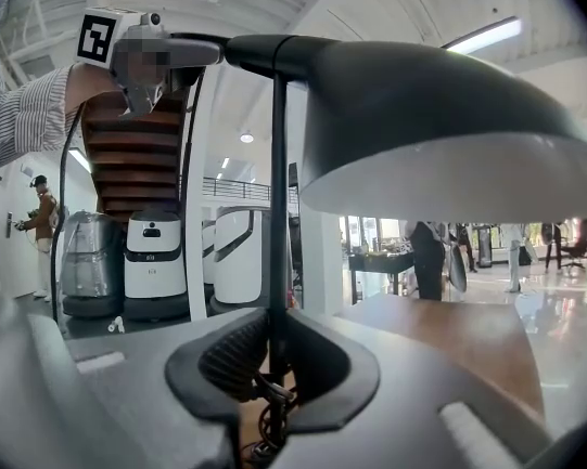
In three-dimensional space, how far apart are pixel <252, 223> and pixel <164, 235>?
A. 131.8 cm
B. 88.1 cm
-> B
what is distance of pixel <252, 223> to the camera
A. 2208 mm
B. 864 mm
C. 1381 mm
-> C
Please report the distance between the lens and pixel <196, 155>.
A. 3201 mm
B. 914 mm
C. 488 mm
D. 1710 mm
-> B
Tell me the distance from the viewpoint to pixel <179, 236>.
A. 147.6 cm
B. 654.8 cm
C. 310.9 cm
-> A
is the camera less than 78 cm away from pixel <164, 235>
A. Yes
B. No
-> B
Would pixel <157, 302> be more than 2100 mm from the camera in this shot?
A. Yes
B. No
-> B
